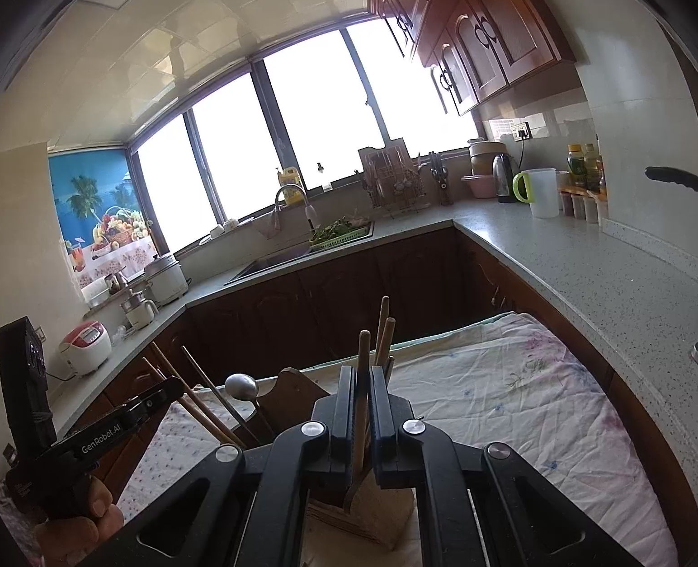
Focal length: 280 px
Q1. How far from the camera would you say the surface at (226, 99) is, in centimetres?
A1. 160.5 cm or so.

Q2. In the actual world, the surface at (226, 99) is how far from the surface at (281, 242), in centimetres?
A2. Best guess: 124.1 cm.

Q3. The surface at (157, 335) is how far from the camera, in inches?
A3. 43.9 in, roughly.

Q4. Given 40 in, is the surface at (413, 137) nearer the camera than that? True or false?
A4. False

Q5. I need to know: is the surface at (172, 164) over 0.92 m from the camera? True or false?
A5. True

